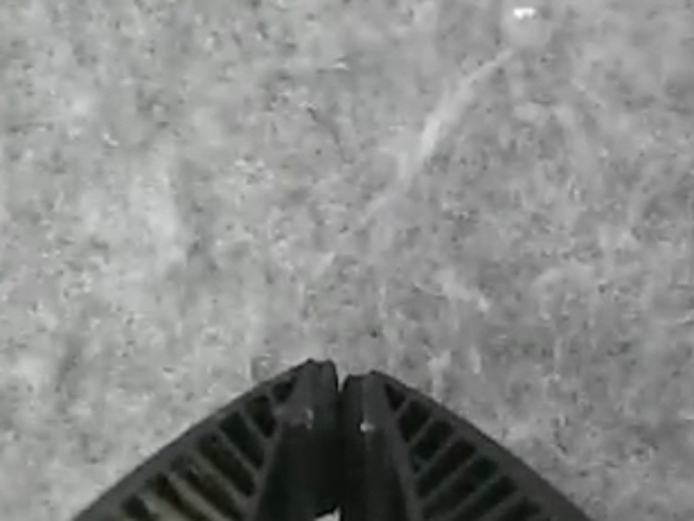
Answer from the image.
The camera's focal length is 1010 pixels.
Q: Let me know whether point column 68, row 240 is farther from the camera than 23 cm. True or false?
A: False.
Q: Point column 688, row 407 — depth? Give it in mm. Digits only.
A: 138
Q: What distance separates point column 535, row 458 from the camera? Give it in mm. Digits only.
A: 140
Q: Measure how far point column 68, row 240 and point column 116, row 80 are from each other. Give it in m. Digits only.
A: 0.024
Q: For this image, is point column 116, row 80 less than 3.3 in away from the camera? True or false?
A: False.
